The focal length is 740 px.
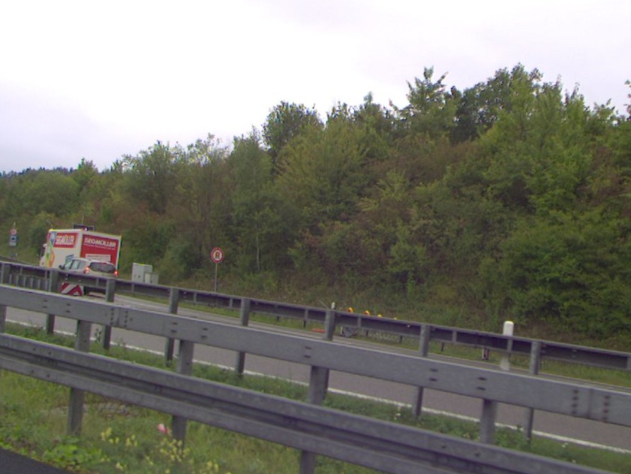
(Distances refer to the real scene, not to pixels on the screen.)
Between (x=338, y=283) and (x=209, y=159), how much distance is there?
15483 mm

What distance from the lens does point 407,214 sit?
37.0m

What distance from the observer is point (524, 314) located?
2947 centimetres

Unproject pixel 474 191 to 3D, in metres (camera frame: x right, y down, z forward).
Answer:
(7.66, -2.11, 35.45)

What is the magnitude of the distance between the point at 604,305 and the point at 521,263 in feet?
12.3

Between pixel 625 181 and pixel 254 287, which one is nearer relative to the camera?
pixel 625 181

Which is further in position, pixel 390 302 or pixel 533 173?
pixel 390 302

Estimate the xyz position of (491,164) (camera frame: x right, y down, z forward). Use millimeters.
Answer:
(9143, -3571, 38208)

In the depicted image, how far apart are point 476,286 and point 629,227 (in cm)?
684

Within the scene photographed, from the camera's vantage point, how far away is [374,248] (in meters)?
36.5

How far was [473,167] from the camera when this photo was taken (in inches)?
1498

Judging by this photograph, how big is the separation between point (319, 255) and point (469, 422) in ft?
113

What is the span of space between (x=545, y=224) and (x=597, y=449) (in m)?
22.7

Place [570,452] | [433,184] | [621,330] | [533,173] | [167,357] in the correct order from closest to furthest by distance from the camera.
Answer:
[570,452]
[167,357]
[621,330]
[533,173]
[433,184]

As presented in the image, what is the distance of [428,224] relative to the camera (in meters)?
37.9

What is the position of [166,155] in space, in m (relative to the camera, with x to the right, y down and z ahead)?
(-14.85, -7.68, 76.39)

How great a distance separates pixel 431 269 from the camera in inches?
1365

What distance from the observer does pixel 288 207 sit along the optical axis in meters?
43.0

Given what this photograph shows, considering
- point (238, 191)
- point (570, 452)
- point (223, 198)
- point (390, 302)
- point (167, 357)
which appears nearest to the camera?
point (570, 452)

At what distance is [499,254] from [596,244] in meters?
5.22

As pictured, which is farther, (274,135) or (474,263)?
(274,135)

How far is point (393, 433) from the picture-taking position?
792cm

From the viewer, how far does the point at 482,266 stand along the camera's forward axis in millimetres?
31726
